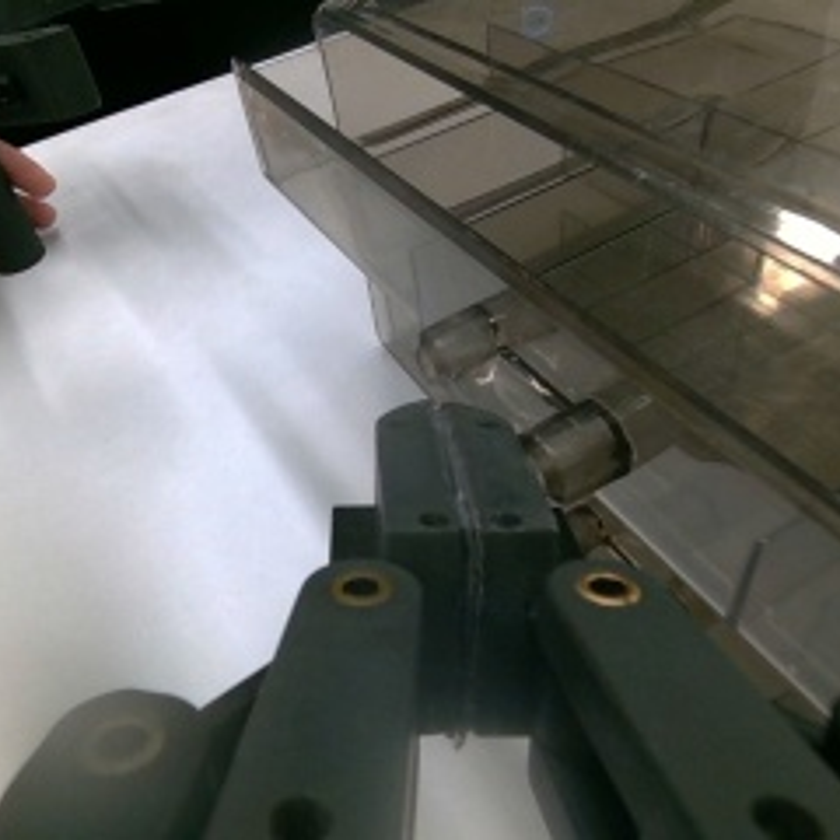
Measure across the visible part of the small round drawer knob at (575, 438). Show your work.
Physical size ≈ 1.0 cm
Edge pixels: (561, 409), (598, 484)
Size in the image = sqrt((598 - 561)^2 + (484 - 409)^2) = 84 px
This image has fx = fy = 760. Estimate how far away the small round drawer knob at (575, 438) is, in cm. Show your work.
Depth = focal length * physical size / size in the image = 760 * 1.0 / 84 = 9.0 cm
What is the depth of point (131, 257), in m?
0.324
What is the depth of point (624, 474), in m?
0.094
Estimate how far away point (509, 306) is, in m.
0.103
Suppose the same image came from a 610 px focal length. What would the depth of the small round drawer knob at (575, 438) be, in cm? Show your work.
Depth = focal length * physical size / size in the image = 610 * 1.0 / 84 = 7.3 cm
